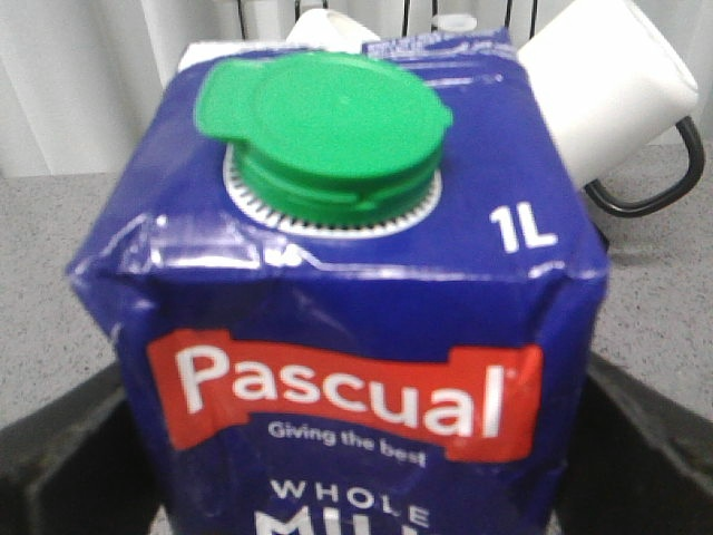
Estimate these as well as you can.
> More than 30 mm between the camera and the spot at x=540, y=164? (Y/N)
Y.
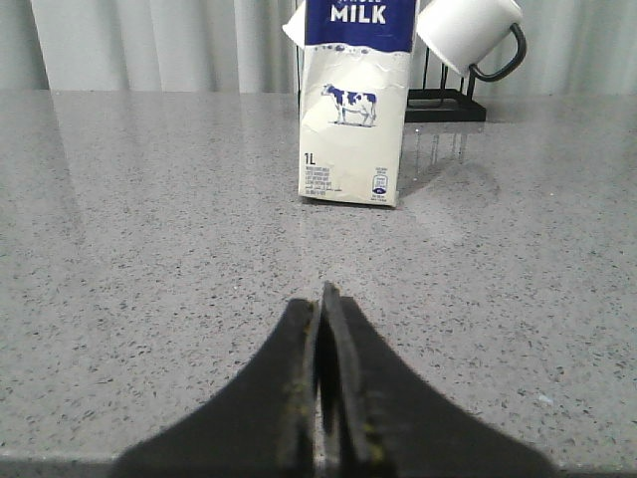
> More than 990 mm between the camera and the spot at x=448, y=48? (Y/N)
N.
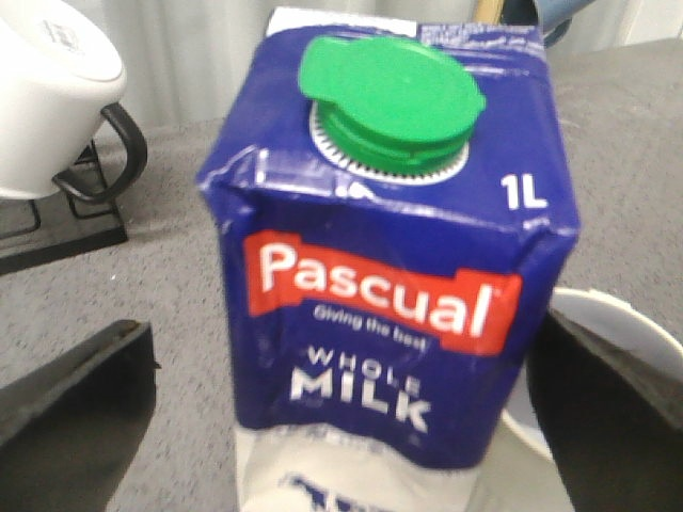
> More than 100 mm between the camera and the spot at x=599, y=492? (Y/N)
N.
